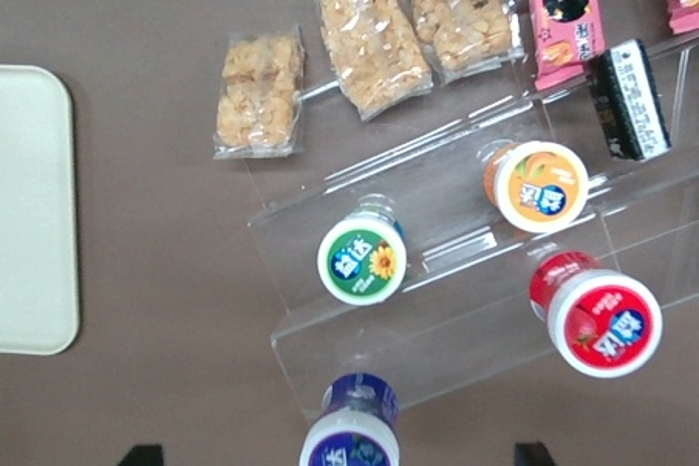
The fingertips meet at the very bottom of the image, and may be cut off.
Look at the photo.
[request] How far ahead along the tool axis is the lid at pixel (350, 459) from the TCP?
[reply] 0.157 m.
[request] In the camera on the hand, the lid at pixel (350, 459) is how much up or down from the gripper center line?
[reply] 0.083 m down.
